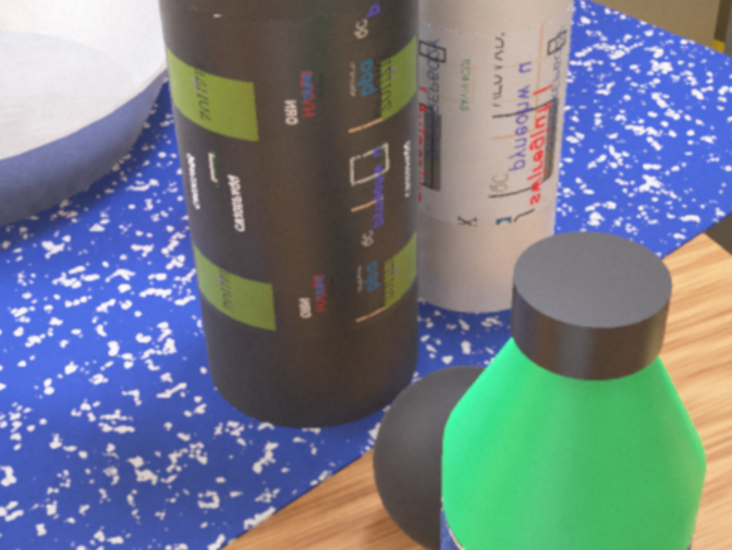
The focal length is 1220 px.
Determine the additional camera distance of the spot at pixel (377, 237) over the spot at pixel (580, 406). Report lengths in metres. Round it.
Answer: about 0.14 meters
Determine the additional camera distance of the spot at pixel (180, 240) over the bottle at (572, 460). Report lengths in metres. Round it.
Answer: about 0.27 meters
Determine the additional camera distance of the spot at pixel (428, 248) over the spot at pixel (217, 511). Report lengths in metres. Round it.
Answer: about 0.07 meters
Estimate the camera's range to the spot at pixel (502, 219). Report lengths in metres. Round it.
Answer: about 0.44 meters
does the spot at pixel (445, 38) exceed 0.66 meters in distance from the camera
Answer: no
